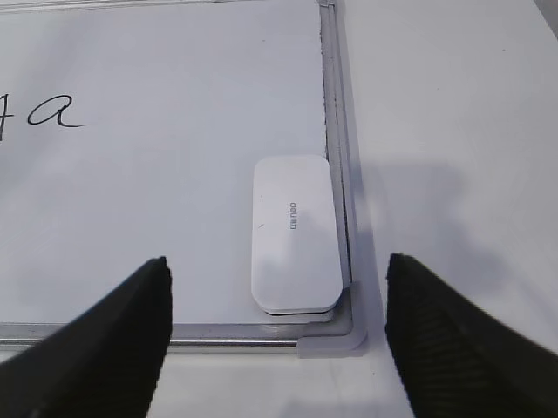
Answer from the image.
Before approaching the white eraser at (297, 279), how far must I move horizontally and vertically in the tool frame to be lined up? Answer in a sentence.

It's 1.7 centimeters right and 10.1 centimeters down in the gripper's frame.

